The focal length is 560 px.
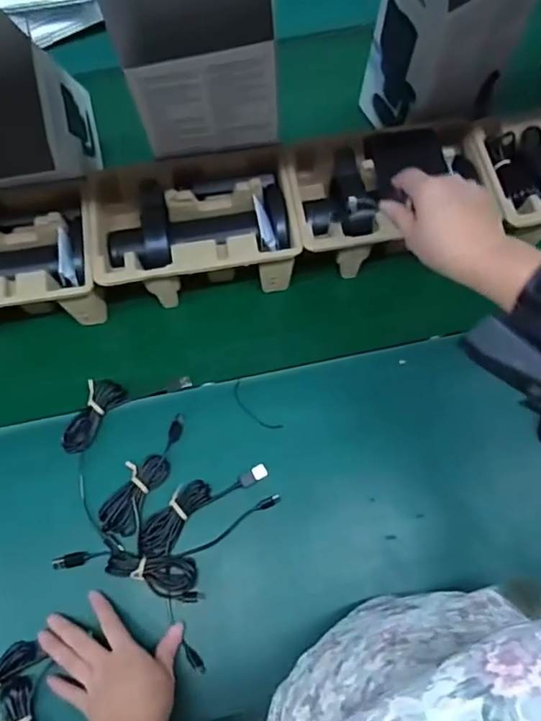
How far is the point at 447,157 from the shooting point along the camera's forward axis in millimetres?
656

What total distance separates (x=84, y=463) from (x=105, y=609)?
153 mm

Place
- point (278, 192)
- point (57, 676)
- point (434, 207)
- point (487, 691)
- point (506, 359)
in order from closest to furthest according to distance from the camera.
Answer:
1. point (487, 691)
2. point (506, 359)
3. point (434, 207)
4. point (57, 676)
5. point (278, 192)

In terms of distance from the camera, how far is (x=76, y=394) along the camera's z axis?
0.754 meters

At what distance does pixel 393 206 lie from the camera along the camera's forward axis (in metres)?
0.491

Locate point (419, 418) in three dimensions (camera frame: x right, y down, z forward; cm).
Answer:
(17.8, 6.9, 66.9)

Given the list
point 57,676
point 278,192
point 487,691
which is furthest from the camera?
point 278,192

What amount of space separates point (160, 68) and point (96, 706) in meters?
0.599

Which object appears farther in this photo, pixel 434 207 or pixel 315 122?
pixel 315 122

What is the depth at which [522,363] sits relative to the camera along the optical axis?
37.9 centimetres

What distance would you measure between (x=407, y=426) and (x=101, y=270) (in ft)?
1.288

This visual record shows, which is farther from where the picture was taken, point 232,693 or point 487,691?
point 232,693

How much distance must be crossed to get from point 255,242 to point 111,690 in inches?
17.93

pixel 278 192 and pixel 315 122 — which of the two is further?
pixel 315 122

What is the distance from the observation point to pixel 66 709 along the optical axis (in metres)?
0.548

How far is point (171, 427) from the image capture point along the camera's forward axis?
630 mm

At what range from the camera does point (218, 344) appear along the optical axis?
2.449 feet

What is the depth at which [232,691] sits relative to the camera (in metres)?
0.556

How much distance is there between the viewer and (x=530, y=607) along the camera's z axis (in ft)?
1.379

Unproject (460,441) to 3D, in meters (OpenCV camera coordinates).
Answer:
(0.222, 0.095, 0.657)

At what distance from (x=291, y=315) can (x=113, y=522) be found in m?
0.338

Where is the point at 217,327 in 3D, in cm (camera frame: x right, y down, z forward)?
(-7.0, -4.3, 74.1)

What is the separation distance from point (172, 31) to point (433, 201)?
0.382 metres
